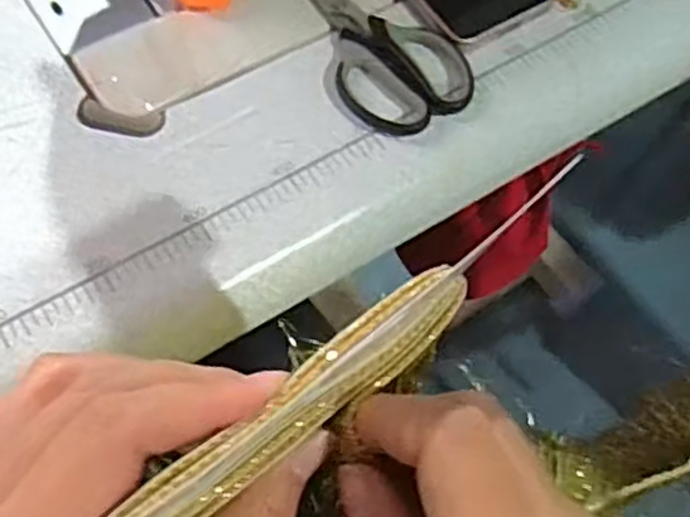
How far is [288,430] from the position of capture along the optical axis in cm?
20.4

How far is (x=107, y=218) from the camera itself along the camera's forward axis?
14.85 inches

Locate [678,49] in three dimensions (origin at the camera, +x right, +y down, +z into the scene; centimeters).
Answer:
(19.6, -12.3, 48.2)

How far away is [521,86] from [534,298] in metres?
0.839

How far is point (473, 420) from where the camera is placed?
18.7 cm

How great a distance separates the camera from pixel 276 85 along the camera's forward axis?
16.60 inches

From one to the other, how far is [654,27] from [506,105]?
0.377 feet

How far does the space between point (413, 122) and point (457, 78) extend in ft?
0.121

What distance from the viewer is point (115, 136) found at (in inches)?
15.78

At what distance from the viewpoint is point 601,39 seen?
0.464m

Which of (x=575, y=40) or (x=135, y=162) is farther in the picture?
(x=575, y=40)

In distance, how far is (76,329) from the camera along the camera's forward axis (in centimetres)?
35.4

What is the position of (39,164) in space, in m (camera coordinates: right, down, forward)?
(-0.148, -0.045, 0.387)

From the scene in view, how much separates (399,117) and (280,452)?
0.832ft

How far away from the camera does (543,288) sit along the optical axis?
4.043 feet

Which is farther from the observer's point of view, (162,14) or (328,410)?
(162,14)

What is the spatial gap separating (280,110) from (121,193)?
92 mm

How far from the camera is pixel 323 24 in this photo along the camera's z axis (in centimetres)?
44.3

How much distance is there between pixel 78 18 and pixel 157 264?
0.512 ft

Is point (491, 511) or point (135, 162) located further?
point (135, 162)

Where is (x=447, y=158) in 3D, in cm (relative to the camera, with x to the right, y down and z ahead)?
(5.3, -5.2, 41.9)

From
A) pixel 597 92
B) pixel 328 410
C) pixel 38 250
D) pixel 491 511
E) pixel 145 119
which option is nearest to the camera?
pixel 491 511

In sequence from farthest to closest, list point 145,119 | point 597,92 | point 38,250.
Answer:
point 597,92 → point 145,119 → point 38,250
